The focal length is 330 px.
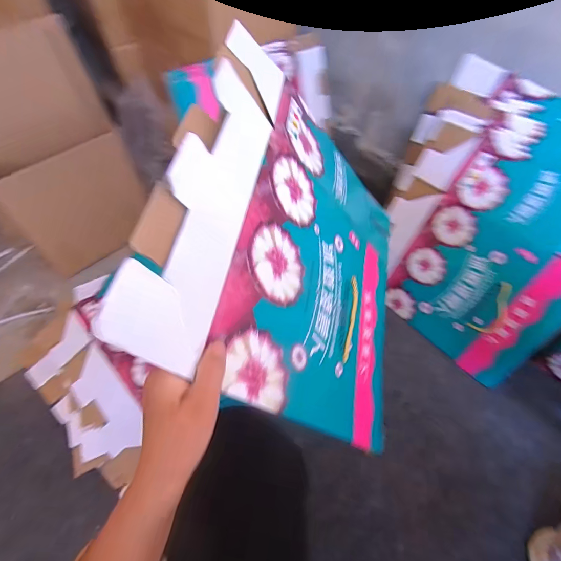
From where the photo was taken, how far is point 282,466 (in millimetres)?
459

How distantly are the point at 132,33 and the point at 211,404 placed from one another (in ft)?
4.927

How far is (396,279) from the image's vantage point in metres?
0.909

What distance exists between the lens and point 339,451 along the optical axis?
688mm

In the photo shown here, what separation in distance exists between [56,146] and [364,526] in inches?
58.01

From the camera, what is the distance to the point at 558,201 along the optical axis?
0.653 m

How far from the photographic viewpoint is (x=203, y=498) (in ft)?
1.380

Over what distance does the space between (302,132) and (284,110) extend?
4.2cm

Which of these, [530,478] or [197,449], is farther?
[530,478]

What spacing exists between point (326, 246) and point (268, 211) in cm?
12.7

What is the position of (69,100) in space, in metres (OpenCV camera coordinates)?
(-0.737, -0.630, 1.157)

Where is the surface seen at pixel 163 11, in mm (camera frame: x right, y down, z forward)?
(-401, -921, 1129)

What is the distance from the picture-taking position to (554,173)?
25.96 inches

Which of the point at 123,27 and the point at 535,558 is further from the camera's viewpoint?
the point at 123,27

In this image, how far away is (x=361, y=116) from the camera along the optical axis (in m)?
1.042

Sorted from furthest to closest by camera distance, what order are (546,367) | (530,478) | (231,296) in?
(546,367) > (530,478) > (231,296)

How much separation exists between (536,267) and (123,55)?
155.3 centimetres

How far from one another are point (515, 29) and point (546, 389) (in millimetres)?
806

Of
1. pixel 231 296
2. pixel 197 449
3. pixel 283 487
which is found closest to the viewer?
pixel 197 449

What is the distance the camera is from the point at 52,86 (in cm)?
112.4

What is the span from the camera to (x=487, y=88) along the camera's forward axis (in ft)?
2.435

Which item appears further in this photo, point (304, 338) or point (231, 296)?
point (304, 338)

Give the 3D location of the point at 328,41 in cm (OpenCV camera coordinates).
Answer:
(13.8, -68.0, 94.1)
